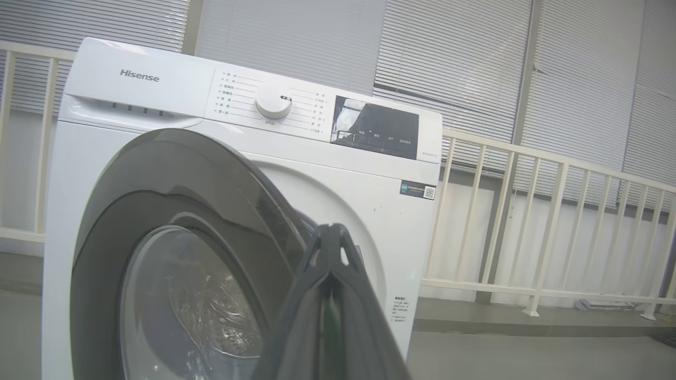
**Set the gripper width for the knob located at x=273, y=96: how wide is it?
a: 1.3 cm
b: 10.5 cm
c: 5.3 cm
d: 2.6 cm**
c

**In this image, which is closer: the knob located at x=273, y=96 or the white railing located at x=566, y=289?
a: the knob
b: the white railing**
a

